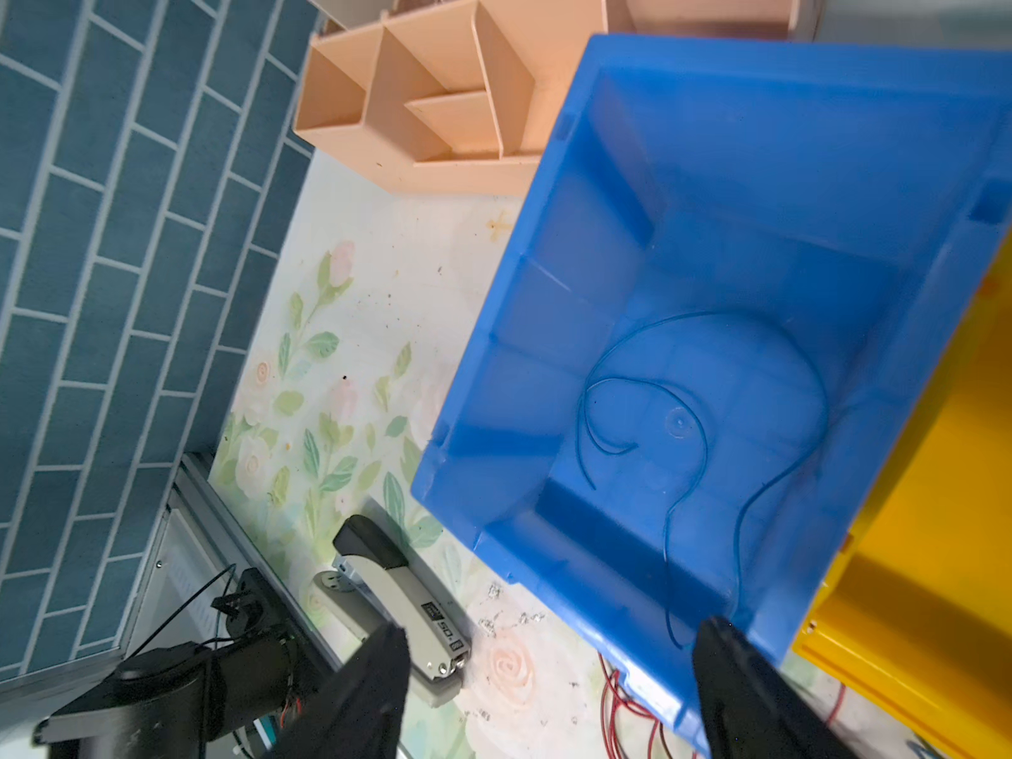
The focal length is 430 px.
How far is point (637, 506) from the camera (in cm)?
25.9
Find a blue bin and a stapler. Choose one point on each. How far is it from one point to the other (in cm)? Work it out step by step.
Blue bin: at (789, 193), depth: about 19.1 cm
Stapler: at (371, 591), depth: about 32.8 cm
Gap across the image: about 32.9 cm
Depth gap = 32.8 - 19.1 = 13.7 cm
Total distance = sqrt(gap across the image^2 + depth gap^2) = sqrt(32.9^2 + 13.7^2) = 35.6 cm
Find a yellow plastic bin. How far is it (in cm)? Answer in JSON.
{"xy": [974, 618], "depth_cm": 18.4}
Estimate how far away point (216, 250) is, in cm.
48.3
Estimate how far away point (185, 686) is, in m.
0.295
